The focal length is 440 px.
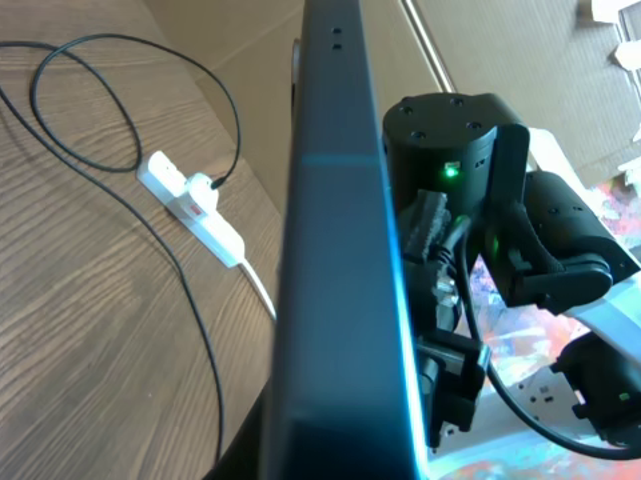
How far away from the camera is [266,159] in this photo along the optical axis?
0.945 m

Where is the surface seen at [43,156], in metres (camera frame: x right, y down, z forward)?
(-0.289, -0.087, 0.438)

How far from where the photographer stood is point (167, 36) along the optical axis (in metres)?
0.862

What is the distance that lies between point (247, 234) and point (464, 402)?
617mm

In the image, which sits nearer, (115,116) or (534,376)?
(534,376)

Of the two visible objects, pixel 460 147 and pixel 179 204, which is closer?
pixel 460 147

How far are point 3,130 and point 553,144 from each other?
91.3 centimetres

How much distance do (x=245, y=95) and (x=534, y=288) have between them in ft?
2.535

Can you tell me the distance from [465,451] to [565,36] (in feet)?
2.469

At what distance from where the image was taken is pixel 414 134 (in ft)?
0.719

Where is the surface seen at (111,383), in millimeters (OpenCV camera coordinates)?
(-194, 133, 392)

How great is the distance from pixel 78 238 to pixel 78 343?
0.372 ft

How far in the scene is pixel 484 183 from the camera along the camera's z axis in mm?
233

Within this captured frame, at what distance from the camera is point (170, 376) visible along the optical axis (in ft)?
1.520

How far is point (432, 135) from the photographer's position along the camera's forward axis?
0.216 meters

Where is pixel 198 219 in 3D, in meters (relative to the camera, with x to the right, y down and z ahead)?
(-0.172, -0.029, 0.606)

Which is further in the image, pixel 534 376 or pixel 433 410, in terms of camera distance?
pixel 534 376

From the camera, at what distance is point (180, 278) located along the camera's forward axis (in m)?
0.558

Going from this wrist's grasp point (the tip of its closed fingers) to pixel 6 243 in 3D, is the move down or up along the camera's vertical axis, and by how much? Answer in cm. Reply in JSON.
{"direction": "up", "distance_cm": 3.1}

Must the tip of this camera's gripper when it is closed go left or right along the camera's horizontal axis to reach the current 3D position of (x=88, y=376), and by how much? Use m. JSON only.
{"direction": "left", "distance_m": 0.200}

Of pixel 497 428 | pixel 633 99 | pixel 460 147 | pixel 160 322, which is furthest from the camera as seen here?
pixel 633 99

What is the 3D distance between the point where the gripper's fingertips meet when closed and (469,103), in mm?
195

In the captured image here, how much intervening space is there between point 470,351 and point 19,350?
1.095ft

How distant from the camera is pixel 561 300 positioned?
0.853 feet

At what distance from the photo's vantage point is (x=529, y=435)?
0.423 meters

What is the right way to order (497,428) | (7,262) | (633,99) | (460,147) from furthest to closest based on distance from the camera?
1. (633,99)
2. (497,428)
3. (7,262)
4. (460,147)

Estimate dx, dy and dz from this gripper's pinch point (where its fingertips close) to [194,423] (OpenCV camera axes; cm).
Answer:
(-13.2, 16.6, 36.9)
